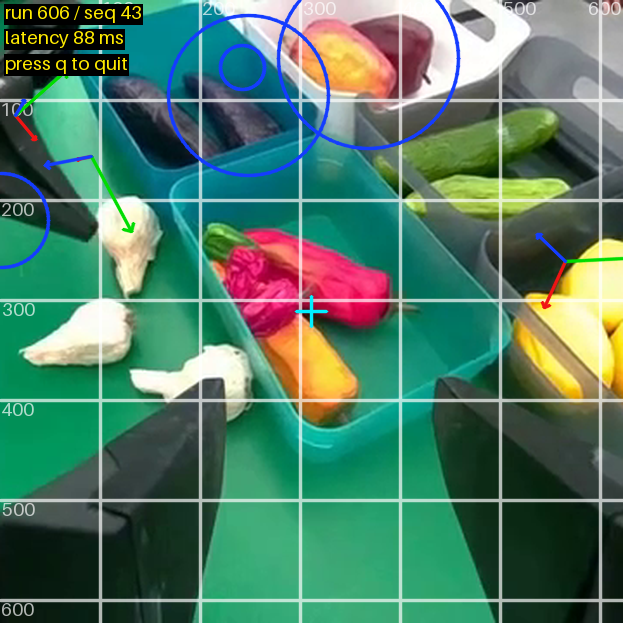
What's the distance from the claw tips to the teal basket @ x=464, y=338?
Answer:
Distance is 237 mm.
